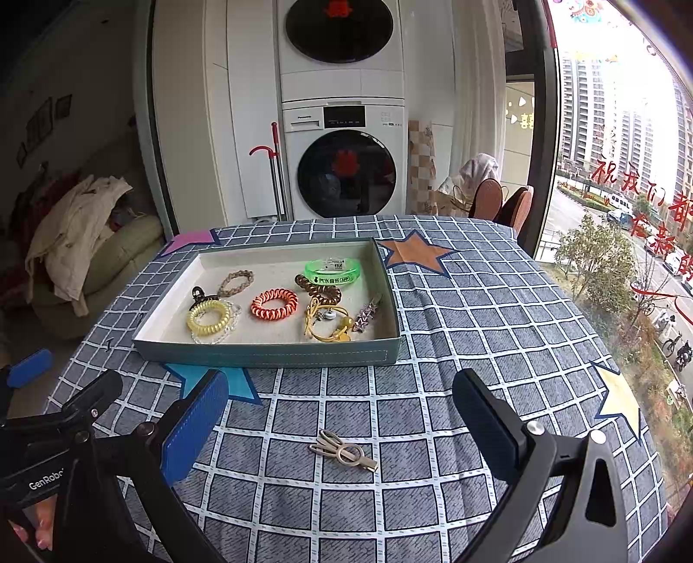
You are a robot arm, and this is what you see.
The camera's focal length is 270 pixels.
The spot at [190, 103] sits 733 millimeters from the camera.
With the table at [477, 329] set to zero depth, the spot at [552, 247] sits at 1459 millimeters.
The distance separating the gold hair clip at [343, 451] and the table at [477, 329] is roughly 196 millimeters.
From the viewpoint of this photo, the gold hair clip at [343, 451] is 176 millimeters away.
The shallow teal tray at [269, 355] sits 235 millimeters from the camera.
